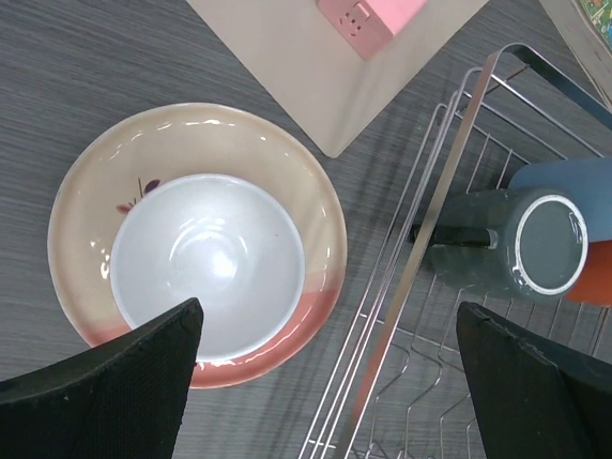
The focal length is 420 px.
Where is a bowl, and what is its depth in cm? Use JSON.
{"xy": [209, 262], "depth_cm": 31.2}
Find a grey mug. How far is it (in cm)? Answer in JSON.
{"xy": [535, 251], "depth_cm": 28.9}
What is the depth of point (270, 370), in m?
0.34
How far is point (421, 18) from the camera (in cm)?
36.9
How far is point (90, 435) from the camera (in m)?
0.08
